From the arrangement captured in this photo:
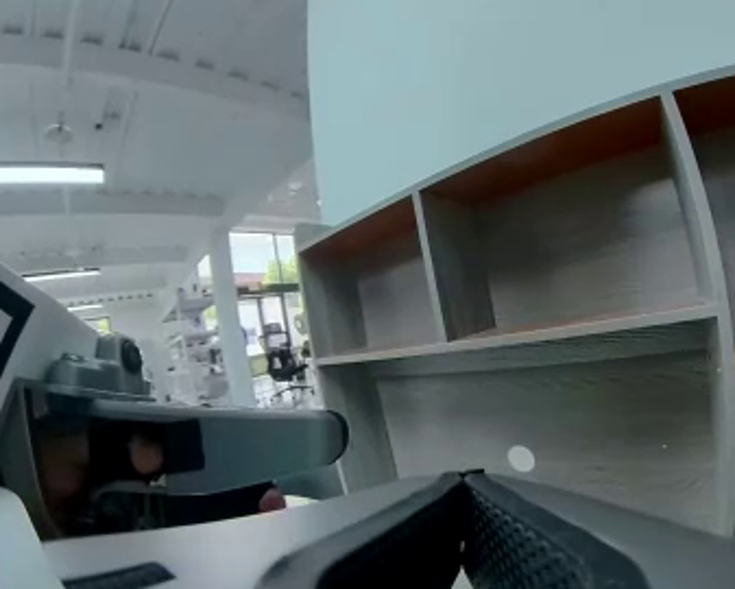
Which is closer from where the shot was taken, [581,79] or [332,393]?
[581,79]

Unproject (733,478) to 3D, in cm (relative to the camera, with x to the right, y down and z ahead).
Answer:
(31.7, 17.2, 14.9)

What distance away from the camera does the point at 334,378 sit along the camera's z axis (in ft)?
2.10

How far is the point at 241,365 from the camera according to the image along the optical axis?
3817 mm

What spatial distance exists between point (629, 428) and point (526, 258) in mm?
287

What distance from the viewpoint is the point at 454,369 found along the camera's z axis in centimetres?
54.0

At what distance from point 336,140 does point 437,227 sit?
45.8cm

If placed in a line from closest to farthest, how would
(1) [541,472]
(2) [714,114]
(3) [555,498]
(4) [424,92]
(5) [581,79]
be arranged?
(3) [555,498]
(2) [714,114]
(5) [581,79]
(1) [541,472]
(4) [424,92]

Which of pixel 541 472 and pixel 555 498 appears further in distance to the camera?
pixel 541 472

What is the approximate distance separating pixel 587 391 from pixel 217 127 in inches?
115.97

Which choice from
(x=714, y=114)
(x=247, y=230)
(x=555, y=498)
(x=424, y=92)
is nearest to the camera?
(x=555, y=498)

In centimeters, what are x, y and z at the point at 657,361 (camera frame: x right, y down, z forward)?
(35.4, 8.3, 29.7)

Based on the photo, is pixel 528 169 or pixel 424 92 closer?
pixel 528 169

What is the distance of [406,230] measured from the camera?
1.919 ft

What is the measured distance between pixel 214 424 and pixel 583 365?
1.430 ft

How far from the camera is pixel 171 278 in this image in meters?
4.46

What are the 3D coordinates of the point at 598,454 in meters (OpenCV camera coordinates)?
(0.319, 0.235, 0.359)

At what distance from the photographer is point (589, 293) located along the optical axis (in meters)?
0.37

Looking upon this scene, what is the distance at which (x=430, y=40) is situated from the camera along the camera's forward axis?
0.54 meters

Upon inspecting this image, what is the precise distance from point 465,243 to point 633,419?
1.158 ft

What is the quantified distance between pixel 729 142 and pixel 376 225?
0.53 metres

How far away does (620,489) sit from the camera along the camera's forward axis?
12.99 inches

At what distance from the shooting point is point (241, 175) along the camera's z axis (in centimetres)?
324.5
